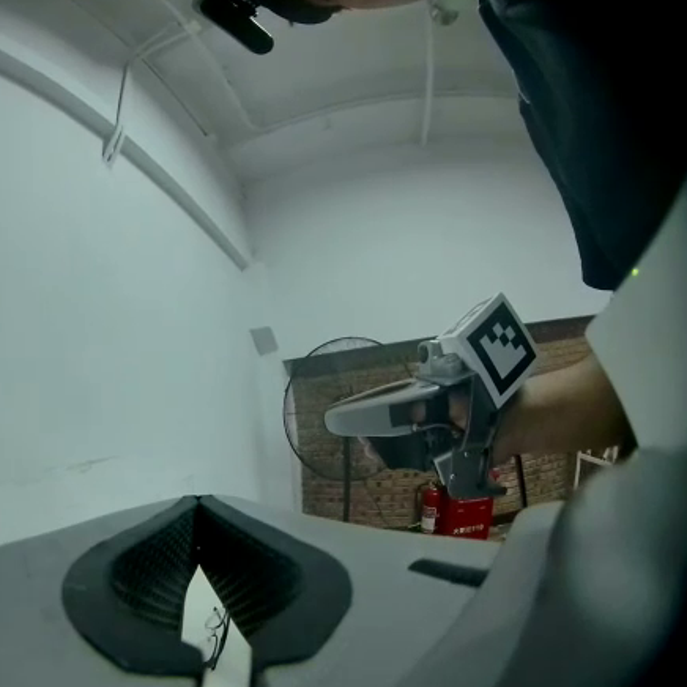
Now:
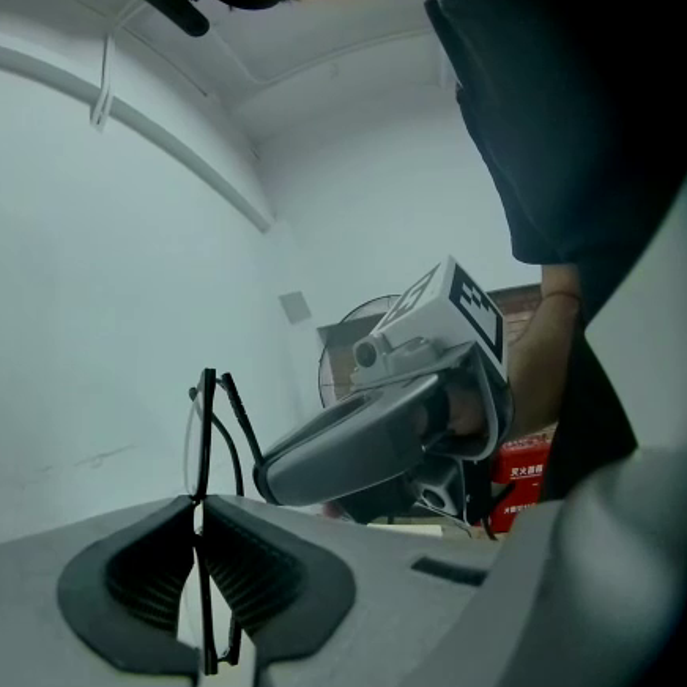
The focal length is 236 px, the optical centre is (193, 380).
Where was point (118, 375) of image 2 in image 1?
[108, 394]
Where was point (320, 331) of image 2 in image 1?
[286, 364]
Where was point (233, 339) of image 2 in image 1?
[207, 368]
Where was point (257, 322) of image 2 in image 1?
[229, 353]
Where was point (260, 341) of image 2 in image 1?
[230, 370]
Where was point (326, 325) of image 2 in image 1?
[292, 358]
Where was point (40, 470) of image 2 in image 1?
[37, 472]
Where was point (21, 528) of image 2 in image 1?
[16, 524]
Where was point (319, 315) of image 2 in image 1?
[285, 349]
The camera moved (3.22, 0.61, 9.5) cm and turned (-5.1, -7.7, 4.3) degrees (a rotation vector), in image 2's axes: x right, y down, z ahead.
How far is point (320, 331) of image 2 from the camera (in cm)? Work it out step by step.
Same point in image 1: (286, 364)
Lens distortion: too large to triangulate
Depth by eye ≈ 148.9 cm
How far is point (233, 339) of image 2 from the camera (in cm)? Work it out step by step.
Same point in image 1: (207, 368)
Lens distortion: small
With the camera's turn undone = (207, 368) rotated by (5.1, 7.7, -4.3) degrees = (238, 344)
Parallax in x = 238 - 233 = 5 px, too small to triangulate
Depth by eye ≈ 92.0 cm
